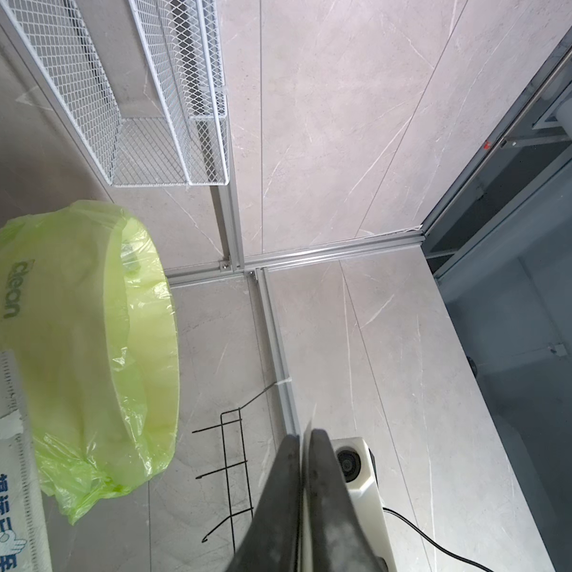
I want to know the distance between the gripper fingertips and the green bag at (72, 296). [m]
=> 0.245 metres
